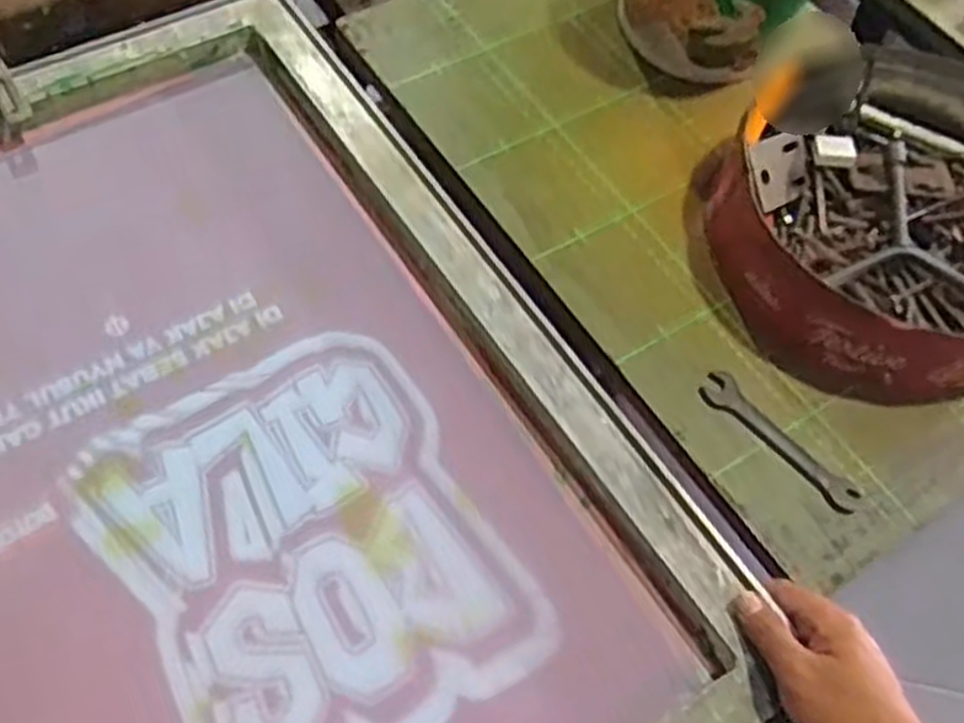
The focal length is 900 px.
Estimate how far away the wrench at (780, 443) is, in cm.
61.7
